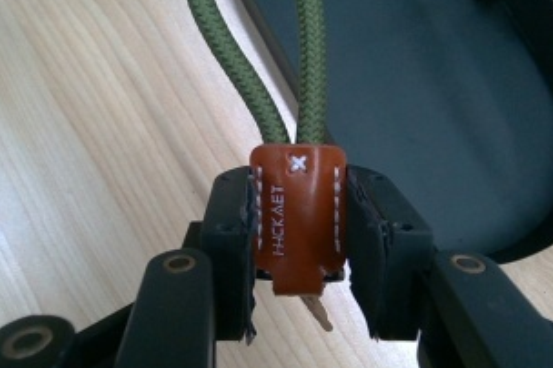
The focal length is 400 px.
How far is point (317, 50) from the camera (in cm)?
9.7
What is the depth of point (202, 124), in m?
0.24
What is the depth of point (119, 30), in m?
0.25
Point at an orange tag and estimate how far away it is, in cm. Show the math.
Position in the image: (299, 172)
Endpoints: (298, 144), (298, 294)
Apparent size = 294 - 144 = 150 px
Real size: about 3.6 cm
Depth = focal length * real size / apparent size = 400 * 3.6 / 150 = 9.6 cm
